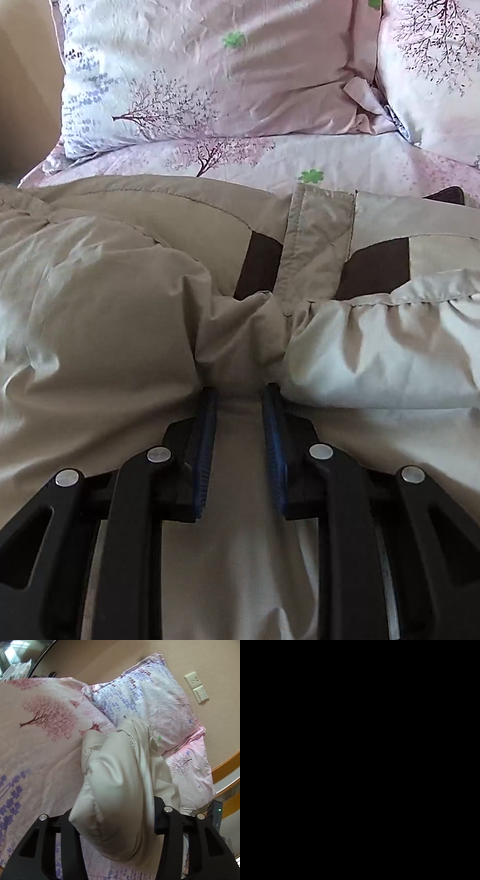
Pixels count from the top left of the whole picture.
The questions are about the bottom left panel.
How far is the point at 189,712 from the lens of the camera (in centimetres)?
44.0

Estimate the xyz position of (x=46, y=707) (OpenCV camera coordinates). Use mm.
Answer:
(-152, -109, 179)

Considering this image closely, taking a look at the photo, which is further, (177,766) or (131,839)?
(177,766)

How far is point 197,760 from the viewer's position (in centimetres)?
51.5

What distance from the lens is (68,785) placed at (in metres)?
0.152

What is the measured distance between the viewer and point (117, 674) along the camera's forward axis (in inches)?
17.82

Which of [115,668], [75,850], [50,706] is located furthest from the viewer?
[115,668]

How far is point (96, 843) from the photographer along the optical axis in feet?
0.219

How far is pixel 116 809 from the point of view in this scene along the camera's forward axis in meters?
0.069

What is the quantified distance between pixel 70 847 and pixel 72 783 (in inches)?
4.90

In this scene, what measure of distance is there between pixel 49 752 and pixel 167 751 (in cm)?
54.5

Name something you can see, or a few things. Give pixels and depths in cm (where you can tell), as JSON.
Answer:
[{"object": "pillow", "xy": [150, 700], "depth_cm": 40.5}, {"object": "bed cover", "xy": [21, 754]}]

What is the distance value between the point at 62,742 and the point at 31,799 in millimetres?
117

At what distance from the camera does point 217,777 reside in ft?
2.209

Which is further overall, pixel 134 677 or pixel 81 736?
pixel 134 677

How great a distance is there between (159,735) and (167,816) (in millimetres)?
437

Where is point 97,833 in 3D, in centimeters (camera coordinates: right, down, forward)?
(-1.6, 5.0, 6.5)

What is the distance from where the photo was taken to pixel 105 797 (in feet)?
0.228
